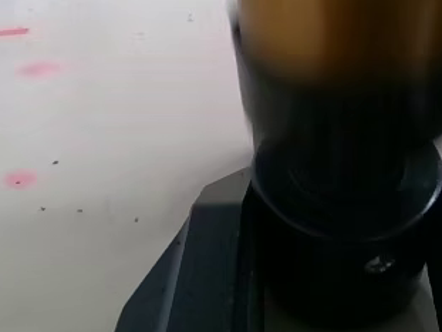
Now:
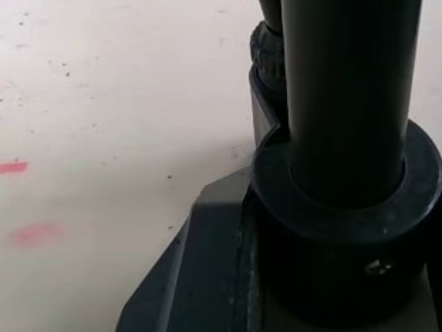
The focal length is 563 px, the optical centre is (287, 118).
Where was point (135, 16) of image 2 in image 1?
out of view
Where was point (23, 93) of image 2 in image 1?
out of view
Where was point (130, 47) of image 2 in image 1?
out of view
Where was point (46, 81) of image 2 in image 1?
out of view
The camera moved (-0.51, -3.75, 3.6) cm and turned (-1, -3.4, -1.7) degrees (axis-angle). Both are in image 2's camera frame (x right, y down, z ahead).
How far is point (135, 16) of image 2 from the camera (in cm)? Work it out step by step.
Match in image 1: out of view, so can't triangulate
Estimated depth ≈ 15.3 cm
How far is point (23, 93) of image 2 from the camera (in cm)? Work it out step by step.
Match in image 1: out of view, so can't triangulate
Estimated depth ≈ 13.1 cm
